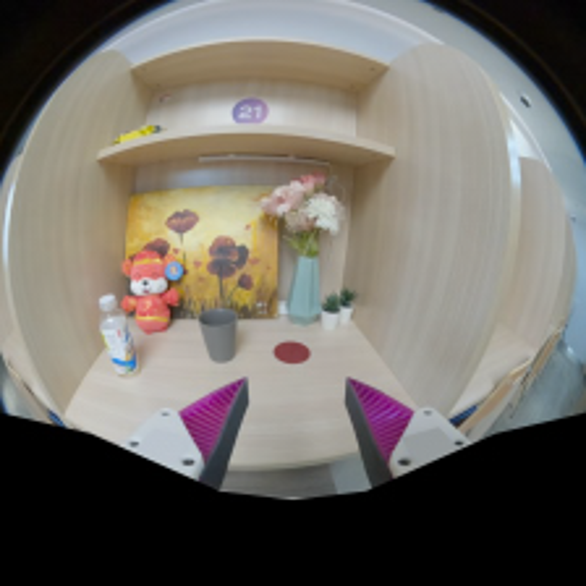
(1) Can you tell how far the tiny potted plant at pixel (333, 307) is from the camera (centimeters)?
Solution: 65.5 centimeters
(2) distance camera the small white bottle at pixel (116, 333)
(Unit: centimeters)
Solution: 34.1 centimeters
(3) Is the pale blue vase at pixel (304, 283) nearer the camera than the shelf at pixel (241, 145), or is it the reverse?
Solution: The shelf
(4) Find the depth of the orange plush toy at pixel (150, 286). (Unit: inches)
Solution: 20.2 inches
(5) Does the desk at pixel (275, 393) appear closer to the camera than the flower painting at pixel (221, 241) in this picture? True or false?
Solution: True
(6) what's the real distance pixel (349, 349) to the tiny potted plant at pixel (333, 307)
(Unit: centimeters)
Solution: 13.5 centimeters
